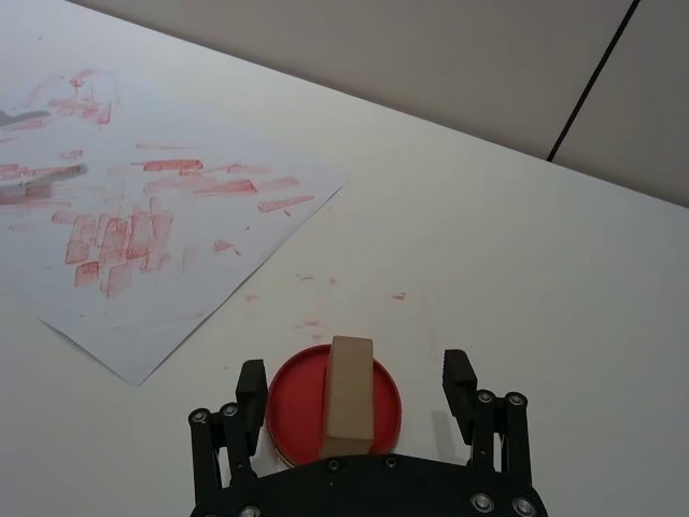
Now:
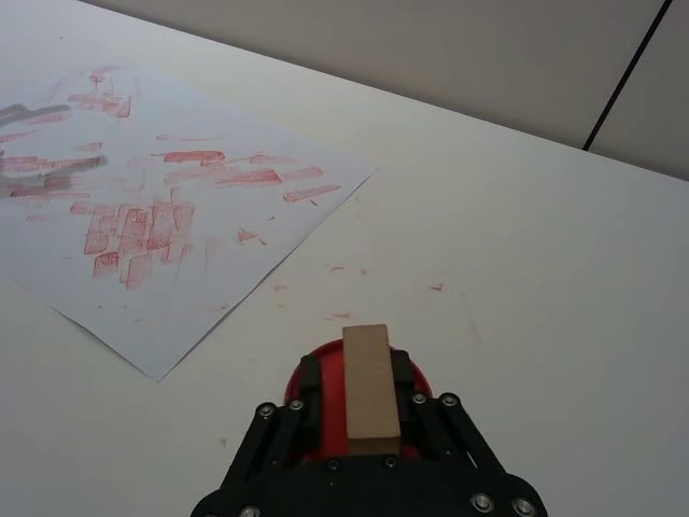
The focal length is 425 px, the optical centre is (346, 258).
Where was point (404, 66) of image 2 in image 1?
[380, 75]
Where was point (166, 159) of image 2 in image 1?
[145, 168]
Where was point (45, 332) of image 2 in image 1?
[29, 340]
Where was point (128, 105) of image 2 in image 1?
[108, 111]
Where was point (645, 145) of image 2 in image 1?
[605, 158]
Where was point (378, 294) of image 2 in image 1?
[345, 303]
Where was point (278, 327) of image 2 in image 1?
[250, 335]
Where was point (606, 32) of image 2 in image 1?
[569, 51]
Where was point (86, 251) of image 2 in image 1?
[68, 260]
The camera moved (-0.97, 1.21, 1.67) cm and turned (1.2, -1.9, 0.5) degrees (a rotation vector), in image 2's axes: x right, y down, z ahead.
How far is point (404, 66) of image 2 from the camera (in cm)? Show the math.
In image 1: (380, 75)
Lens distortion: small
With the camera's turn undone = (380, 75) rotated by (-1.2, 1.9, -0.5) degrees = (392, 85)
Shift in y = 85 - 66 = 19 px
Pixels from centre = 85 - 258 = -173 px
Depth = (focal length · move down - pixels from centre · move ahead) / shift = (425 · 1.21 - (-173) · 1.67) / 19 = (514.25 - (-288.91)) / 19 = 803.16 / 19 = 42.3 cm
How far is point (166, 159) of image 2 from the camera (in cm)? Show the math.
In image 1: (145, 168)
Lens distortion: small
With the camera's turn undone = (145, 168) rotated by (-1.2, 1.9, -0.5) degrees = (162, 180)
Shift in y = 180 - 159 = 21 px
Pixels from centre = 180 - 258 = -78 px
Depth = (focal length · move down - pixels from centre · move ahead) / shift = (425 · 1.21 - (-78) · 1.67) / 21 = (514.25 - (-130.26)) / 21 = 644.51 / 21 = 30.7 cm
